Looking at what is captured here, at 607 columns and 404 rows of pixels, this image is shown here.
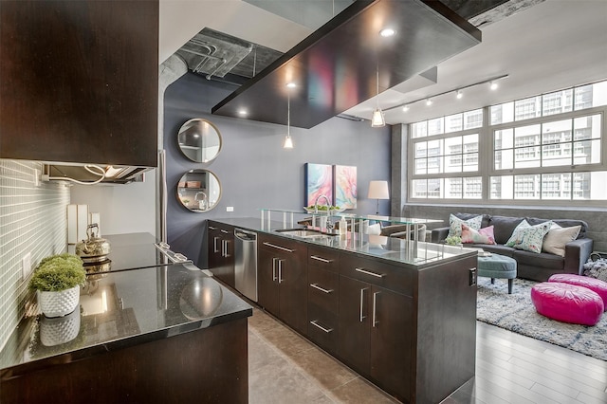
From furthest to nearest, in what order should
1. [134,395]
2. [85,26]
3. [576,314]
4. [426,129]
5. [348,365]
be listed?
[426,129], [576,314], [348,365], [134,395], [85,26]

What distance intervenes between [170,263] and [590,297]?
12.9 ft

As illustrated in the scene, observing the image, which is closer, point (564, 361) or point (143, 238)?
point (564, 361)

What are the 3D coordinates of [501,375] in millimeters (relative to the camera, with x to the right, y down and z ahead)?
(1496, 1309, 2283)

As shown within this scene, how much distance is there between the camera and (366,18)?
2254 millimetres

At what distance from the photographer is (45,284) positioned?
105 centimetres

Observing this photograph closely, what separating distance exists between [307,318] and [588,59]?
5.03m

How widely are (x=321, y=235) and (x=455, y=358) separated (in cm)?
160

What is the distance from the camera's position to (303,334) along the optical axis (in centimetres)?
281

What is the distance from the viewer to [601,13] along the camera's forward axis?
3.04 m

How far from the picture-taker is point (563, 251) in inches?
175

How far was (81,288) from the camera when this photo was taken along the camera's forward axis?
146cm

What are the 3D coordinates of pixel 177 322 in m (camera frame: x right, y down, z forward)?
(-0.44, 0.42, 1.06)

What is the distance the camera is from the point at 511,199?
6.02 metres

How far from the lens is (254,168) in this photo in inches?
214

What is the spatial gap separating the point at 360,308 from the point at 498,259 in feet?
9.61

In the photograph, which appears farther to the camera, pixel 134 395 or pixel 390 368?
pixel 390 368

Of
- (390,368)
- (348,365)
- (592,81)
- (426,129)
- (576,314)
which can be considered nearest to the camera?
(390,368)

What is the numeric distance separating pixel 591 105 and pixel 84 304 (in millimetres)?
7162

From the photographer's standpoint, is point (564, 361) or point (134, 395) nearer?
point (134, 395)

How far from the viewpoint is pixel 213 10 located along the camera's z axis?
2461 millimetres

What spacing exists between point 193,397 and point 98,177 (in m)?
1.66

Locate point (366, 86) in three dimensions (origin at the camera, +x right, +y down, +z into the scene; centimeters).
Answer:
(80, -146, 382)
